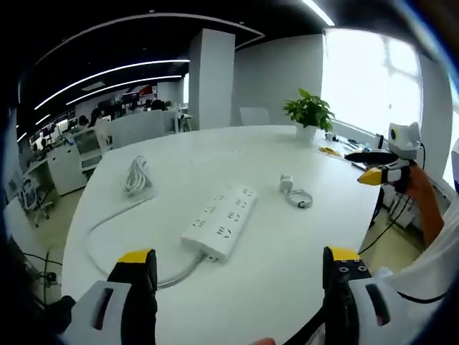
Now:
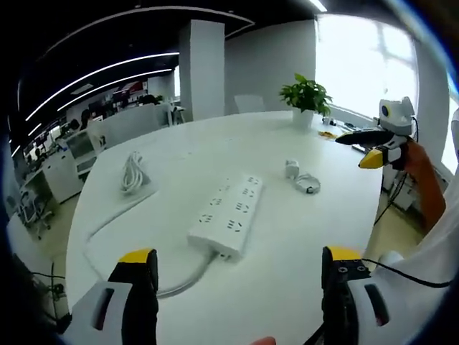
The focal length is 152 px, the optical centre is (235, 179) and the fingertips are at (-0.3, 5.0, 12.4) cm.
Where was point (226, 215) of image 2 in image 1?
[217, 222]
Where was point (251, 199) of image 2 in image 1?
[243, 209]
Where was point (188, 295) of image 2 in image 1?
[177, 290]
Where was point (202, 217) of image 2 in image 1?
[196, 222]
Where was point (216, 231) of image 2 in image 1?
[207, 236]
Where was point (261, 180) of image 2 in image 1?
[255, 192]
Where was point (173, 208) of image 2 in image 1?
[171, 212]
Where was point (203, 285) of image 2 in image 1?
[191, 282]
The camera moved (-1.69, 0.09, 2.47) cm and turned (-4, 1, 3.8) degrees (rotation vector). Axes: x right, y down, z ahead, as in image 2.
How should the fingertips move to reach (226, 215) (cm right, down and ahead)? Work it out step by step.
In image 1: (217, 222)
Lens distortion: small
Without the rotation = (217, 222) rotated by (4, -1, -3.8) degrees = (217, 212)
Parallax in x = 217 - 226 = -9 px, too small to triangulate
Depth ≈ 25.0 cm
Right of the camera ≈ -1.6 cm
Down from the camera ≈ 6.1 cm
Offset = (right, down, depth) - fingertips = (-1.6, 6.1, 25.0) - (-0.3, 5.0, 12.4) = (-1.3, 1.1, 12.6) cm
Is that point where the fingertips would close? no
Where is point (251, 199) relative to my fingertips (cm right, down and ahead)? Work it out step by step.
In image 1: (243, 209)
Lens distortion: small
Without the rotation = (243, 209) rotated by (4, -1, -3.8) degrees = (242, 198)
Parallax in x = 242 - 251 = -9 px, too small to triangulate
Depth ≈ 29.3 cm
Right of the camera = (x - centre x) * depth / focal length = (251 - 235) * 29.3 / 152 = 3.1 cm
Down from the camera = (y - centre y) * depth / focal length = (199 - 179) * 29.3 / 152 = 3.9 cm
Offset = (right, down, depth) - fingertips = (3.1, 3.9, 29.3) - (-0.3, 5.0, 12.4) = (3.4, -1.1, 16.9) cm
Is that point where the fingertips would close? no
